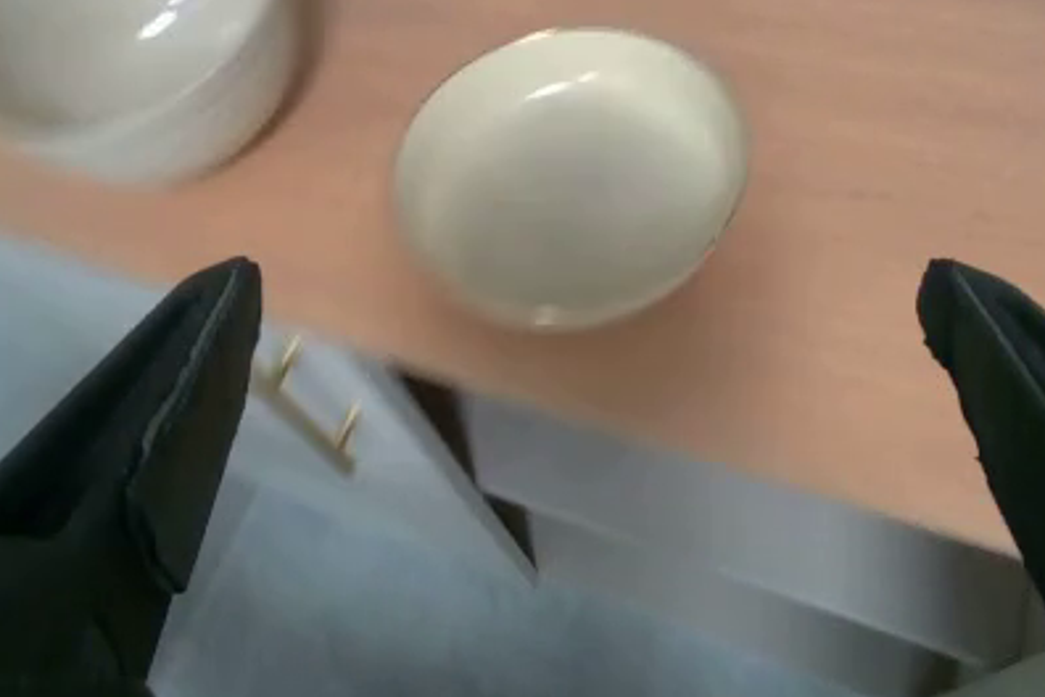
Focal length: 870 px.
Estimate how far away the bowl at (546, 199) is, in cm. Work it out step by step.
Actual span ≈ 13.8 cm
Edge pixels: (452, 294), (689, 57)
Span in the image = √((689 - 452)² + (294 - 57)²) = 335 px
Depth = focal length × actual span / span in the image = 870 × 13.8 / 335 = 35.8 cm
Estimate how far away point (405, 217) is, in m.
0.35
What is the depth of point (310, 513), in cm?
113.3
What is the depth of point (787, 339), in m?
0.31
